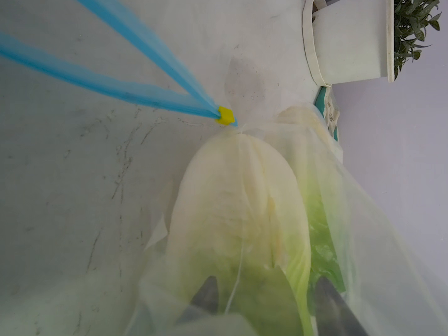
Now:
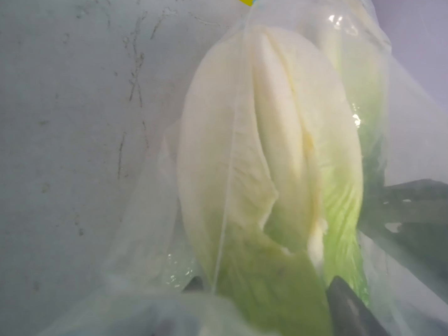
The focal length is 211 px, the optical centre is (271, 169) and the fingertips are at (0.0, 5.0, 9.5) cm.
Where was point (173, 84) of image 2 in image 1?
[153, 179]
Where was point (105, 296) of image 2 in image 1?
out of view
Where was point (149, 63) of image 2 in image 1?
[136, 164]
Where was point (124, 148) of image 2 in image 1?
[97, 243]
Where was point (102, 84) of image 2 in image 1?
[89, 187]
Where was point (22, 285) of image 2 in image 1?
out of view
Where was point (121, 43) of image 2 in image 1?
[114, 151]
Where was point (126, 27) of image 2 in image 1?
[121, 137]
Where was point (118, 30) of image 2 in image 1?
[114, 141]
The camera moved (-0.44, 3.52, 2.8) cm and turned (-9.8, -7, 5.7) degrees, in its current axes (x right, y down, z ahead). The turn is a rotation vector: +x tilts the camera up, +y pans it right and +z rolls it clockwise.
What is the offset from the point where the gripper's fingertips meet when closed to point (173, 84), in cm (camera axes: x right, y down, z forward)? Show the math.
In image 1: (153, 179)
Lens distortion: small, but non-square pixels can throw off triangulation
Depth by eye ≈ 12.5 cm
Right of the camera ≈ -5.8 cm
Down from the camera ≈ -4.7 cm
From the fingertips = (right, down, depth) - fingertips = (-5.8, -4.7, 12.5) - (0.0, 5.0, 9.5) = (-5.8, -9.7, 3.0) cm
Would the fingertips close on that exact spot? no
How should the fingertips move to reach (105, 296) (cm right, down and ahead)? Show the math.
In image 1: out of view, so can't triangulate
Depth by eye ≈ 9.8 cm
Right of the camera ≈ -7.7 cm
Down from the camera ≈ 5.5 cm
From the fingertips = (right, down, depth) - fingertips = (-7.7, 5.5, 9.8) - (0.0, 5.0, 9.5) = (-7.7, 0.5, 0.3) cm
Would the fingertips close on that exact spot? no
